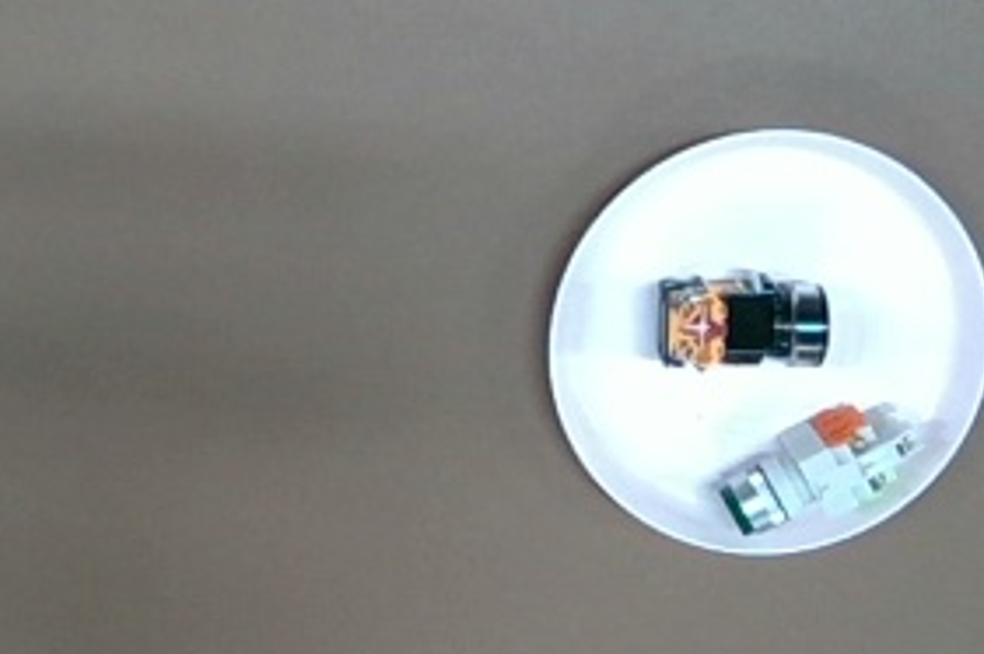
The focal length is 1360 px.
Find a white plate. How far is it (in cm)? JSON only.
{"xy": [786, 201], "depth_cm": 56.8}
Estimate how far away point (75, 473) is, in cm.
61.8
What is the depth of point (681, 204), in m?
0.571
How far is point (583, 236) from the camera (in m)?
0.583
